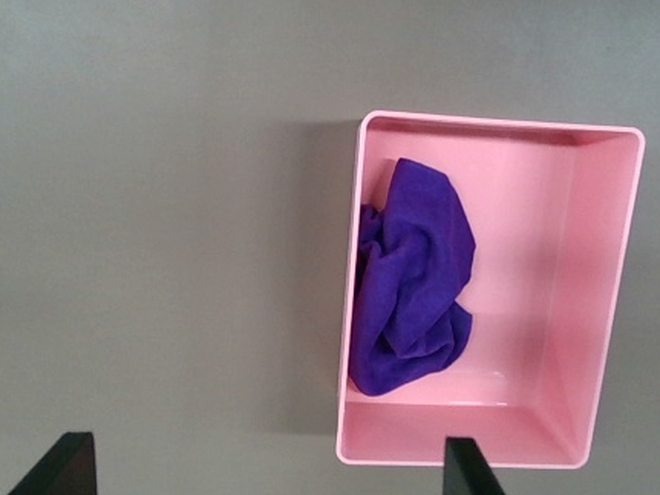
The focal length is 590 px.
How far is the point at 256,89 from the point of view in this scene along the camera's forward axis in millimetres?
559

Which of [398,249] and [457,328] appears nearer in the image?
[398,249]

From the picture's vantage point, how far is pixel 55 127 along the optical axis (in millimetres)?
553

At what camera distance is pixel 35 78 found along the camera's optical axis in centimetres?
54.2

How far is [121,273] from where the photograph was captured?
0.59 metres

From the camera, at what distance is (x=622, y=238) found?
51.7 centimetres

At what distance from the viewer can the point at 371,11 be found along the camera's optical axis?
21.65 inches

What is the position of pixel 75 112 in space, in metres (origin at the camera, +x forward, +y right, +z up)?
(0.551, -0.241, 0.128)

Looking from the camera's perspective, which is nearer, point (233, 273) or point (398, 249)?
point (398, 249)

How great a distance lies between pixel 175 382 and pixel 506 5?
1.645 ft

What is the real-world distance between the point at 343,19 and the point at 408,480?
1.629 feet

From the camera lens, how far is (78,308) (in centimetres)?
59.8

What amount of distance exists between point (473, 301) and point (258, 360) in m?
0.23

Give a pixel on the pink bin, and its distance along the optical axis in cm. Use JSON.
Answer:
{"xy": [594, 307], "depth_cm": 55.7}

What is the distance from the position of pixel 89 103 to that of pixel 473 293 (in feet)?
1.40

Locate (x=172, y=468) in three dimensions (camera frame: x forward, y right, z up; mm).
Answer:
(648, -173, -242)

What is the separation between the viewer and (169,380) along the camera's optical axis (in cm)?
62.4

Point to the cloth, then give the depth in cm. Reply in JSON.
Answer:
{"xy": [417, 278], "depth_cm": 57.9}
